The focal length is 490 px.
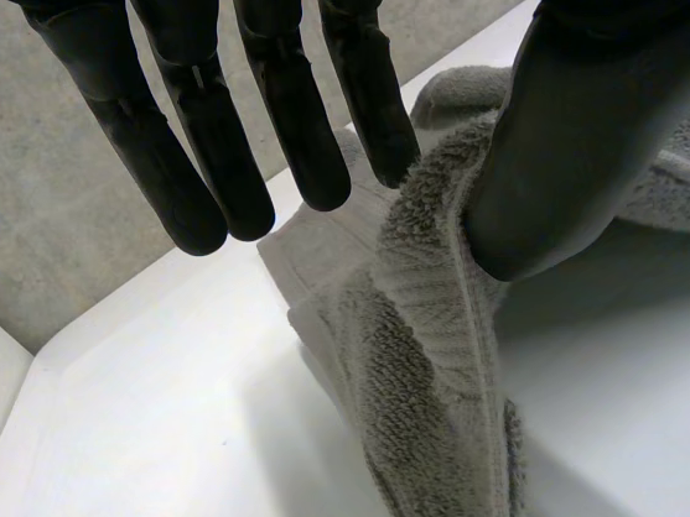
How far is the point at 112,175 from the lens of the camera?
61.2cm

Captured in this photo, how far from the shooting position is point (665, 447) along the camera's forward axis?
152 mm

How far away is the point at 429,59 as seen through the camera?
28.77 inches

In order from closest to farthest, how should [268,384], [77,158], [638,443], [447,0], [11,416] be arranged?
[638,443]
[268,384]
[11,416]
[77,158]
[447,0]

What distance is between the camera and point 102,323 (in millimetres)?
571

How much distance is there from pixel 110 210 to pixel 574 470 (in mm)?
613

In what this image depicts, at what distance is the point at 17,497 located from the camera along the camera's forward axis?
0.352 metres

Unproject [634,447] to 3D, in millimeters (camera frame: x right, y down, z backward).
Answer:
(93, 61, -157)

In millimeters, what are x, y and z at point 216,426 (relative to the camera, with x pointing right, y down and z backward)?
(-77, 101, -291)

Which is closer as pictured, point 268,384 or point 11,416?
point 268,384

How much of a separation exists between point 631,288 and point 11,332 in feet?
2.263

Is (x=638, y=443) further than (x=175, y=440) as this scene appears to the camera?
No

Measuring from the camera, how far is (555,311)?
0.718 ft

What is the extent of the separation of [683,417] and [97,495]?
1.034ft

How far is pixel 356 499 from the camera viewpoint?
0.654 ft

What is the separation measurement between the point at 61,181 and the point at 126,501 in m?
0.453

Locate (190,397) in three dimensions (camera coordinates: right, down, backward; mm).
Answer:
(-107, 96, -334)

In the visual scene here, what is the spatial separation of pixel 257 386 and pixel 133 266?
42.8 centimetres

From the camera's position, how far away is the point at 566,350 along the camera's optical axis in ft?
0.655

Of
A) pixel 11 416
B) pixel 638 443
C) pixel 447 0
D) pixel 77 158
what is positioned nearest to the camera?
pixel 638 443

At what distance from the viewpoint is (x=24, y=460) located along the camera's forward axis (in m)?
0.395

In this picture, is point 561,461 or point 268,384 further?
point 268,384

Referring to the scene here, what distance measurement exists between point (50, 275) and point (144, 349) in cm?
26.4
